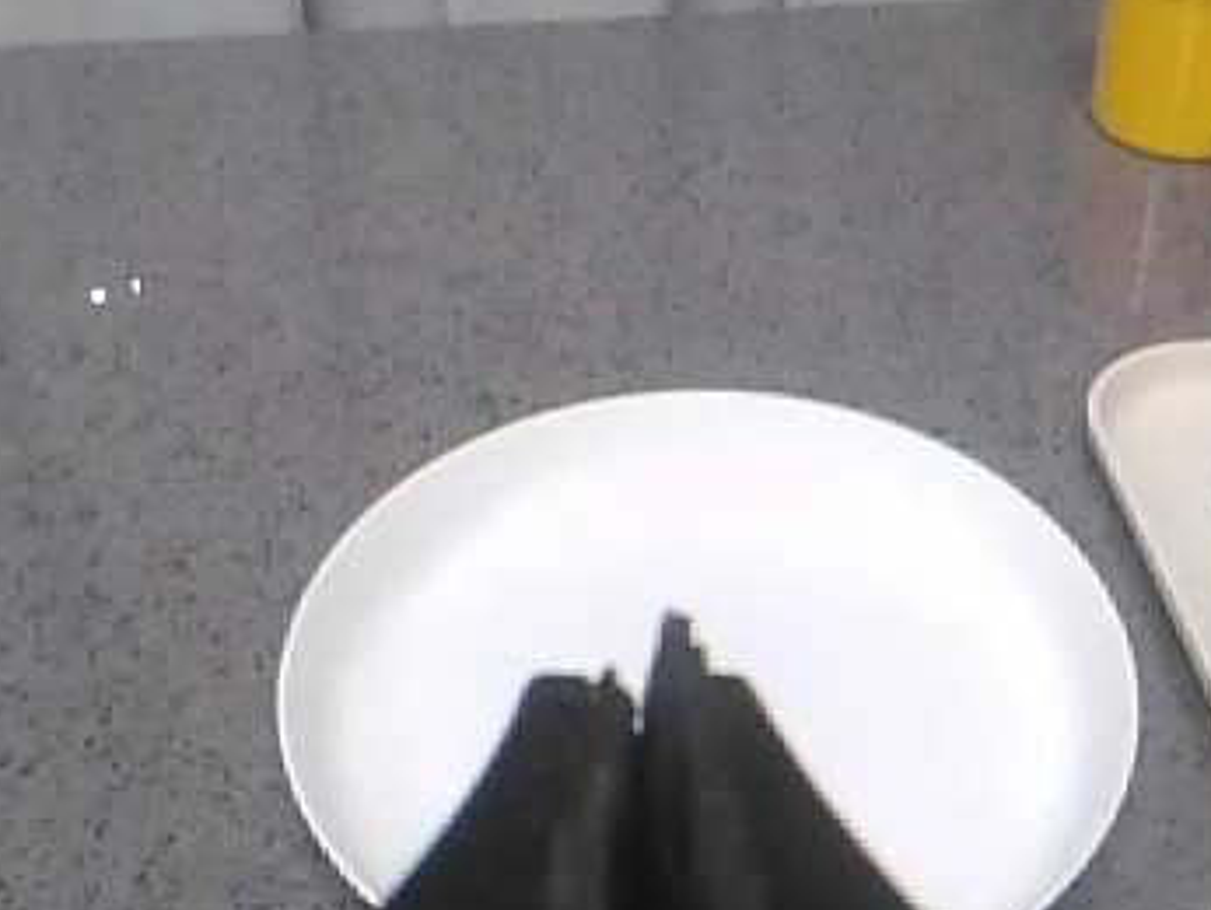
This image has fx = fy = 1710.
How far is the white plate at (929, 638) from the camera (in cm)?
37.7
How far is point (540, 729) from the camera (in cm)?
11.1
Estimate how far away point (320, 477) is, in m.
0.460
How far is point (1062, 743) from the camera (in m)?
0.372
